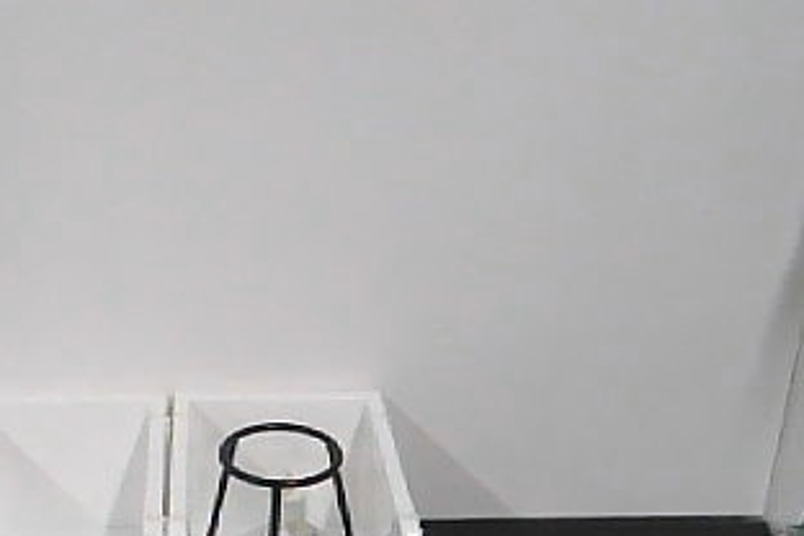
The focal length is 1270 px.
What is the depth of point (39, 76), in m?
0.843
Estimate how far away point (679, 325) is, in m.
0.935
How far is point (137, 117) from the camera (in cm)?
85.5
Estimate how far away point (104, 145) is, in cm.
86.2
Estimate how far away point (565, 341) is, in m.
0.923
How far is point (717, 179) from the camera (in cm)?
89.1
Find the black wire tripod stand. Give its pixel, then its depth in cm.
(277, 457), 94.5 cm
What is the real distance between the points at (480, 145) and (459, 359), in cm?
15.9
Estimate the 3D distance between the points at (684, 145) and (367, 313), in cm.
24.7
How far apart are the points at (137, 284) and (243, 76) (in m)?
0.165
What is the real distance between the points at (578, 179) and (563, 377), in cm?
14.9
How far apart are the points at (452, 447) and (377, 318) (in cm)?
12.1
